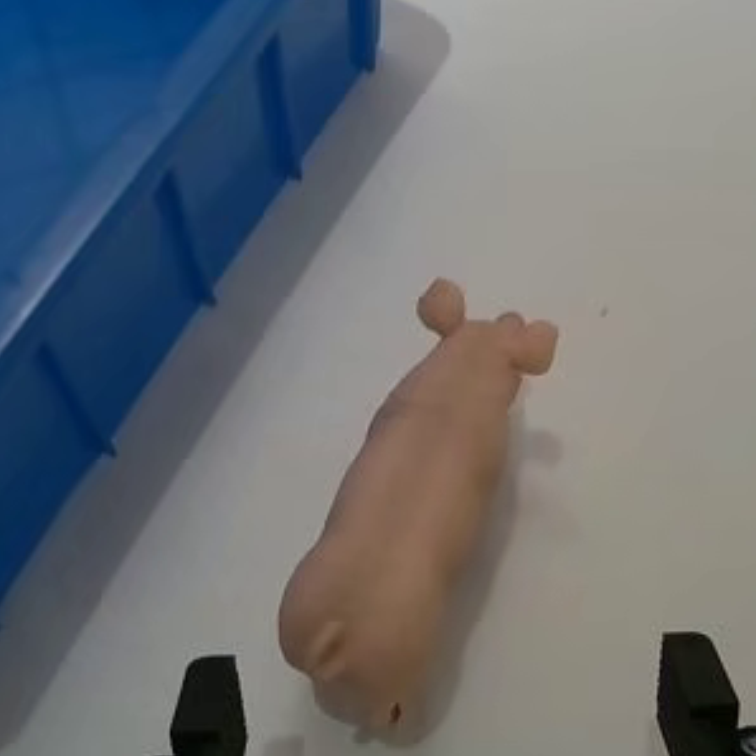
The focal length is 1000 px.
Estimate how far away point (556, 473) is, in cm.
24.4
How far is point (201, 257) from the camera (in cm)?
24.1
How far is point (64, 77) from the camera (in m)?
0.293
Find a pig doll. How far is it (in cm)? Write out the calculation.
Location: (366, 597)
Edge pixels: (343, 480), (478, 533)
Apparent size = sqrt((478 - 343)^2 + (533 - 480)^2) = 145 px
Actual size ≈ 2.8 cm
Distance from the camera = focal length * actual size / apparent size = 1000 * 2.8 / 145 = 19.3 cm
